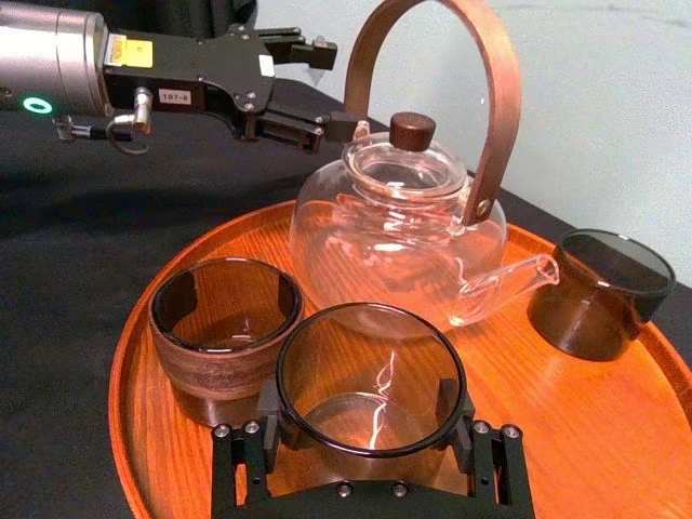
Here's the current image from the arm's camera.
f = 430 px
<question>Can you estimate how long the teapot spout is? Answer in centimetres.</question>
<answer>I'd say 6.3 cm.</answer>
